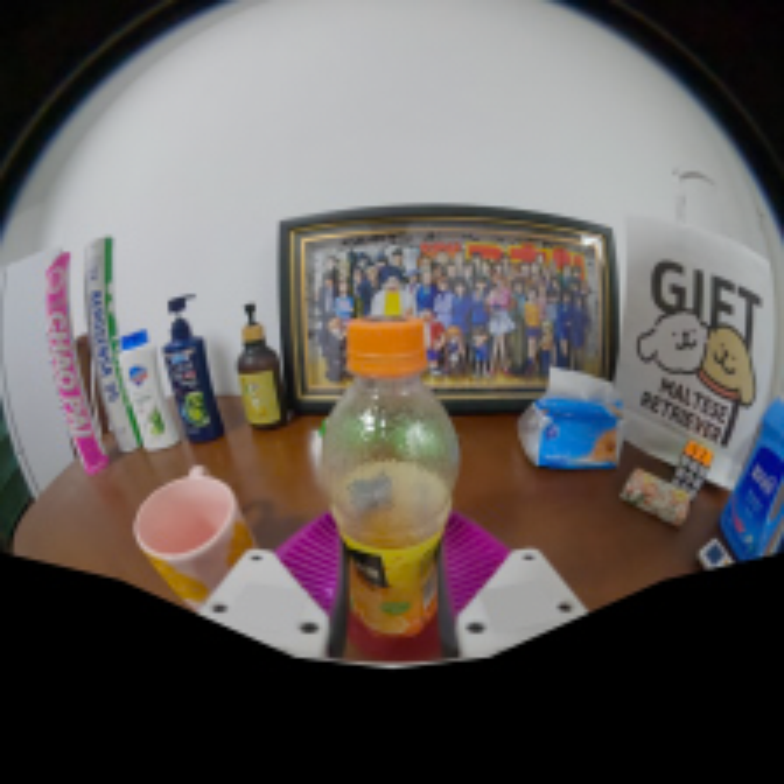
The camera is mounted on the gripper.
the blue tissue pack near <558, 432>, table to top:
84 mm
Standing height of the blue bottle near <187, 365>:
188 mm
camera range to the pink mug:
204 mm
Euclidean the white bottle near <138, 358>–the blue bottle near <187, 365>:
98 mm
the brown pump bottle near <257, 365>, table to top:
159 mm
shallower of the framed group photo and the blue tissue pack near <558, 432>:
The blue tissue pack
